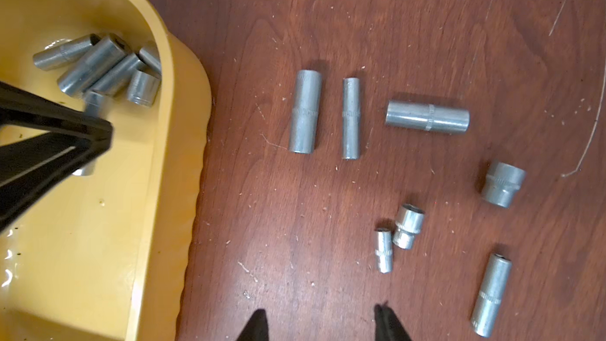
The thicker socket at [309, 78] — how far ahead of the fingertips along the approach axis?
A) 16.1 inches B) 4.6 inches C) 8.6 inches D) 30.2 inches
B)

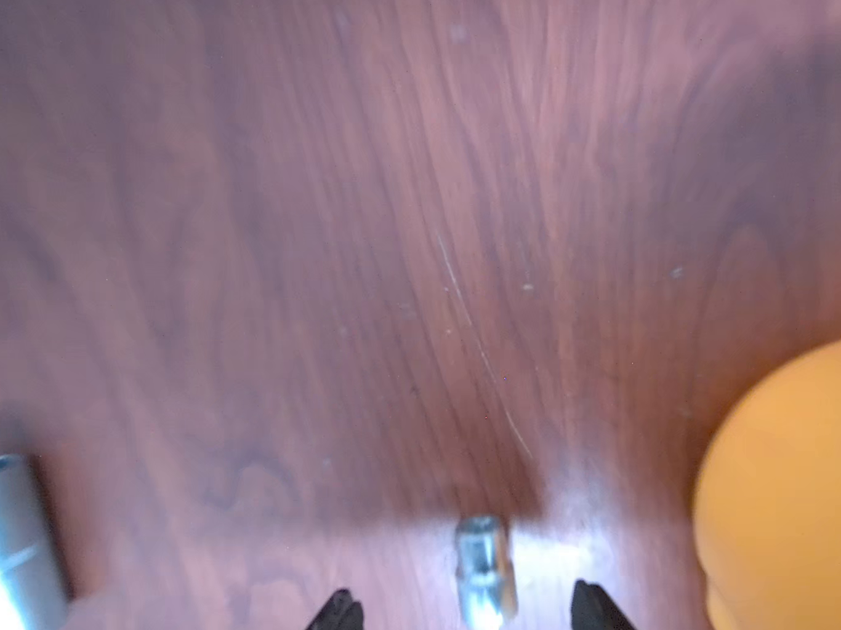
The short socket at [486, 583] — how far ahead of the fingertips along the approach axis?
0.3 inches.

